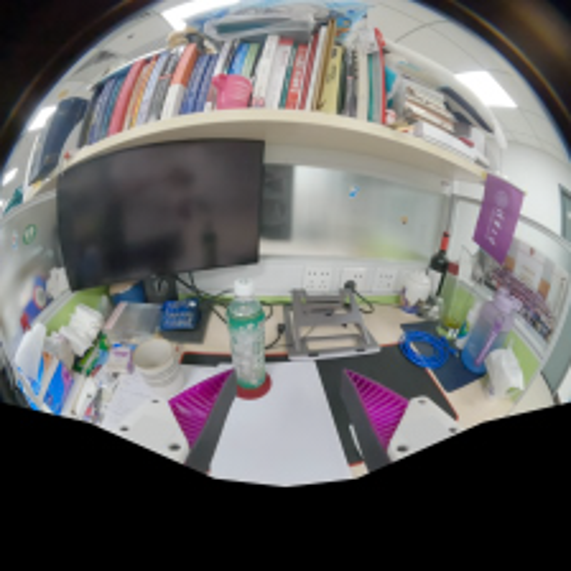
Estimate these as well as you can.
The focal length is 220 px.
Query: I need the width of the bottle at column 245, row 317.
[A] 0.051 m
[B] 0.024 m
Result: [A]
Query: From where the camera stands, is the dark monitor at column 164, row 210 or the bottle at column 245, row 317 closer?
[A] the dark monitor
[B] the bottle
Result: [B]
